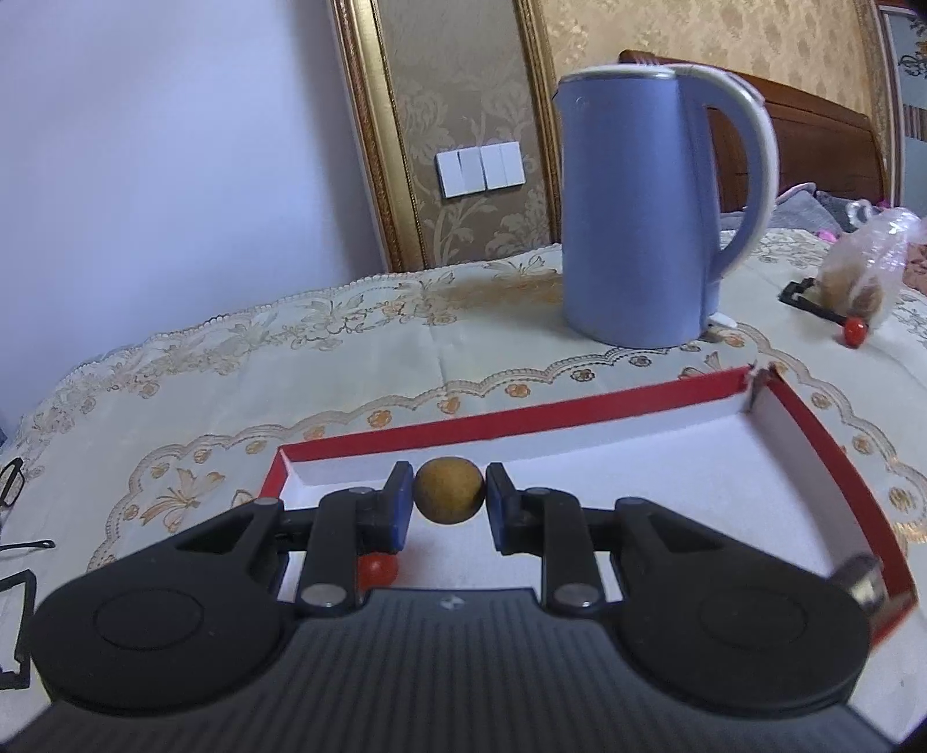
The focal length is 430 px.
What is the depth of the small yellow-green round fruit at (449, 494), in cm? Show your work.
Actual size ≈ 2.3 cm
Edges: (449, 456), (449, 524)
Size in pixels = 524 - 456 = 68 px
Depth = focal length × actual size / size in pixels = 430 × 2.3 / 68 = 14.5 cm
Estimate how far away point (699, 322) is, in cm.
32.3
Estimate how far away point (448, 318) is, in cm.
43.7
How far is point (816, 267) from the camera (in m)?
0.412
